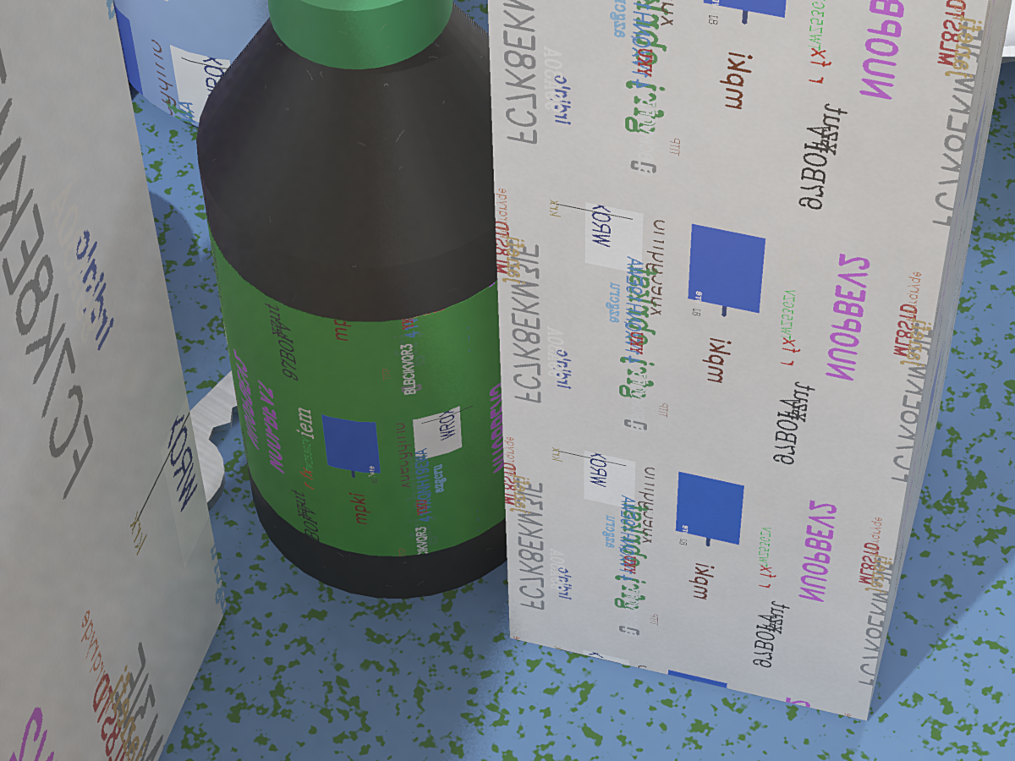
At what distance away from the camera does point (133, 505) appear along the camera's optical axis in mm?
457

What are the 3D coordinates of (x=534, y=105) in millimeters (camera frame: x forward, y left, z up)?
(400, -4, 41)

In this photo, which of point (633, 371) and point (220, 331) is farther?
point (220, 331)

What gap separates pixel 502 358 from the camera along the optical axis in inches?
17.74

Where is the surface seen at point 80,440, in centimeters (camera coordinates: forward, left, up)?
(42.6, 6.7, -0.9)

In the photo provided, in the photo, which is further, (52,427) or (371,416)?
(371,416)

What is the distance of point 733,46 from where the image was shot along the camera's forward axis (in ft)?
1.24

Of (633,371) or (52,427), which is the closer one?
(52,427)

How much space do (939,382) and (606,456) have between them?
0.08 metres

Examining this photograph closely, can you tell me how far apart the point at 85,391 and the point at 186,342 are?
145 mm

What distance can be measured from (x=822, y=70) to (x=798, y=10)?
0.037ft

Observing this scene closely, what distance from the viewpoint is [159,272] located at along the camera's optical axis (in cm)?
44.3

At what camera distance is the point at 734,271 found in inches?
16.40

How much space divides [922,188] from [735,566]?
0.11 metres

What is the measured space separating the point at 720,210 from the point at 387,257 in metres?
0.07

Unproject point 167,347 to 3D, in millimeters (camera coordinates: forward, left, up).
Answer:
(456, 57, 5)

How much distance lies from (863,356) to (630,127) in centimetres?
5.7

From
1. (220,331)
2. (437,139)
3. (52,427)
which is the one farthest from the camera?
(220,331)

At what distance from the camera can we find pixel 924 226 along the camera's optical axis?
0.40 meters

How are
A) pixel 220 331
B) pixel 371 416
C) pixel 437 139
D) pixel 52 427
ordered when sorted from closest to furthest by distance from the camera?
pixel 52 427 → pixel 437 139 → pixel 371 416 → pixel 220 331

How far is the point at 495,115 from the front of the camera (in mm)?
404

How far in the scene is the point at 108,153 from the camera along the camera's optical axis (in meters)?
0.41

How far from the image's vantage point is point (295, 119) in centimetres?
44.1
